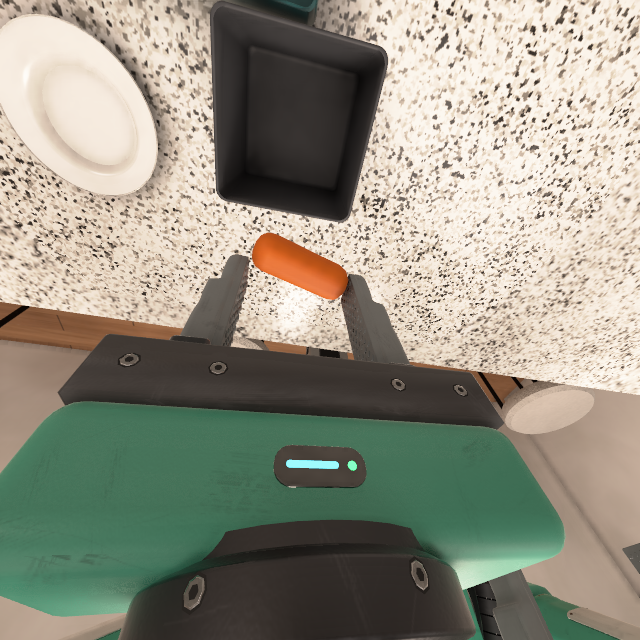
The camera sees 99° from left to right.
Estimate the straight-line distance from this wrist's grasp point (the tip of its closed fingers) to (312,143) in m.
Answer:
0.265

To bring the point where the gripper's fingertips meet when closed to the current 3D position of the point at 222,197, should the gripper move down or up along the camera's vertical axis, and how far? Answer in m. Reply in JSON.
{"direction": "up", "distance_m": 0.092}

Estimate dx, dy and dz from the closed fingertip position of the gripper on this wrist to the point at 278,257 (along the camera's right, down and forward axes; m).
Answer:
(-0.008, -0.008, -0.024)

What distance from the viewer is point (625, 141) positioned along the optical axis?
1.152 feet

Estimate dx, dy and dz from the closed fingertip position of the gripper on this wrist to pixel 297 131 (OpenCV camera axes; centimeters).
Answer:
(-1.4, -20.7, 16.9)

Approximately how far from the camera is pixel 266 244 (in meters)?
0.136

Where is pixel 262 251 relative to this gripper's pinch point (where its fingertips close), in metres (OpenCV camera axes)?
(-0.016, -0.010, -0.026)

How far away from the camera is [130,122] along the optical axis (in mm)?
319

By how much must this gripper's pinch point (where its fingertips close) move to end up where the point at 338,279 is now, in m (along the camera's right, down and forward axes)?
(0.023, 0.002, -0.014)

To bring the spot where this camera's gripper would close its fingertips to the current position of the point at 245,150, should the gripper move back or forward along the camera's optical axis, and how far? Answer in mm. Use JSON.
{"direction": "forward", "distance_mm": 177}

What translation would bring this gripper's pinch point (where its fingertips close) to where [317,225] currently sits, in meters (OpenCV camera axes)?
(0.010, -0.117, 0.242)

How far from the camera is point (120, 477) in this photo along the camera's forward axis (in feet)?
0.152

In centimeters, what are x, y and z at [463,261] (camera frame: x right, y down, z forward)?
(23.7, -9.7, 44.7)

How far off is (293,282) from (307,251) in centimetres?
1.8

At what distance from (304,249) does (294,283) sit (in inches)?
0.75

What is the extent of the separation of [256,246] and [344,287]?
5.2 cm

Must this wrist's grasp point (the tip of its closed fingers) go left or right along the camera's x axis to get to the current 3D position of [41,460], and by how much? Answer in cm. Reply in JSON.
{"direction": "left", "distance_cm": 3.4}

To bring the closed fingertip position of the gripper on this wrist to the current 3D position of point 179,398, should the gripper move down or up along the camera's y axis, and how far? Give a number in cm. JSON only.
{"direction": "down", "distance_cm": 4.2}

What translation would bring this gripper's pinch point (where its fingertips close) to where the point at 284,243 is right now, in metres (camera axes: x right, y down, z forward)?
(-0.005, -0.016, -0.022)

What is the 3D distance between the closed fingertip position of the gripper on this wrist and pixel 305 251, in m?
0.022
